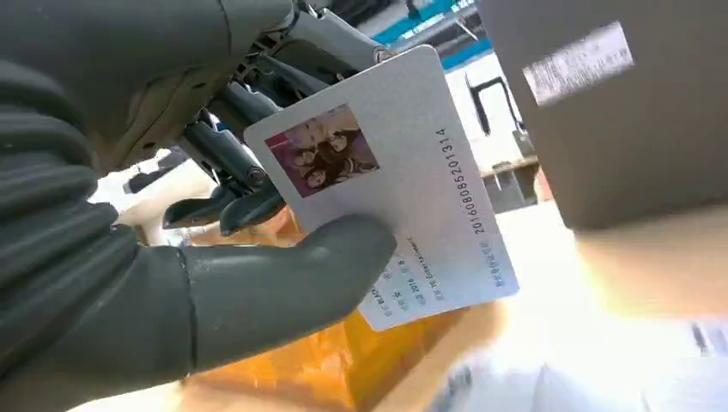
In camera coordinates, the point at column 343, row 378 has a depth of 0.156 metres.
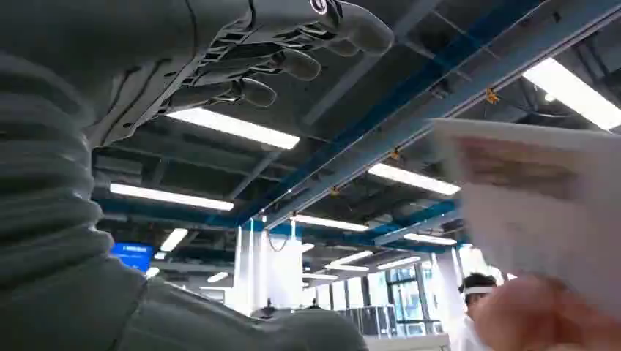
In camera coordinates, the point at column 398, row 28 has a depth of 1.925 metres.
